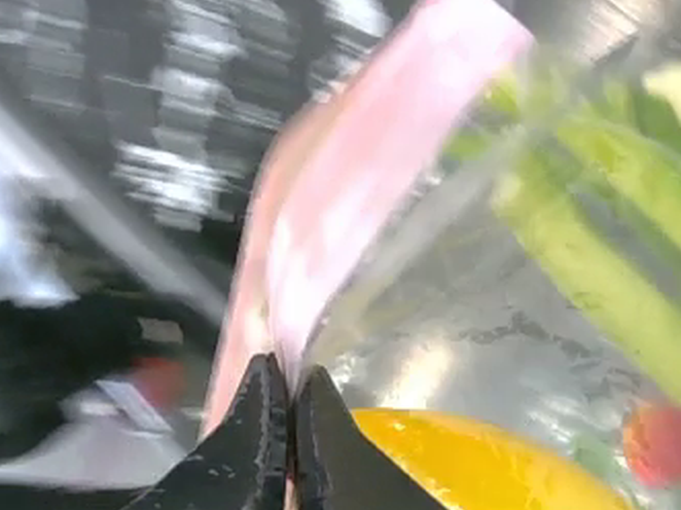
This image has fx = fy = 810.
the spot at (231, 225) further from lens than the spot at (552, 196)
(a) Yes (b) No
(a) Yes
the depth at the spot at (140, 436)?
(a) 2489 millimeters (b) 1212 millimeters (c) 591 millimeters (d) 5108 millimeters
(c) 591 millimeters
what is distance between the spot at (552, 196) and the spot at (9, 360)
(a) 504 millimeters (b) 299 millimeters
(b) 299 millimeters
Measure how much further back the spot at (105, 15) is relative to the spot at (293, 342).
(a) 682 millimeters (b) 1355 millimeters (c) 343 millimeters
(c) 343 millimeters
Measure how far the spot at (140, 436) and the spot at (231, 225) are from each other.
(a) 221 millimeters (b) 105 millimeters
(a) 221 millimeters
